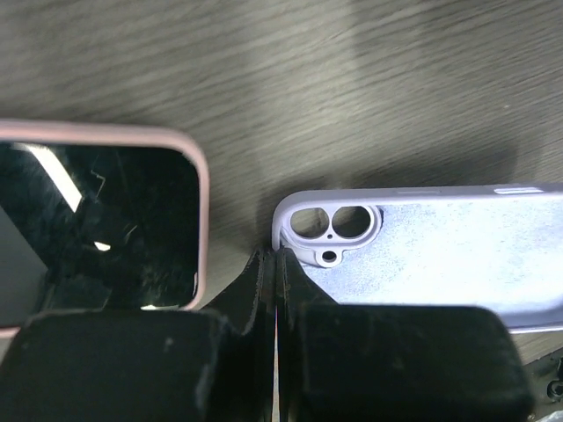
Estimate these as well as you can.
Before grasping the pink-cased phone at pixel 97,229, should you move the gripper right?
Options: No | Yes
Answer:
No
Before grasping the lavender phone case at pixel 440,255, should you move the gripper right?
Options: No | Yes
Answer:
Yes
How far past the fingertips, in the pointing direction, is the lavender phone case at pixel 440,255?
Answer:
0.010m
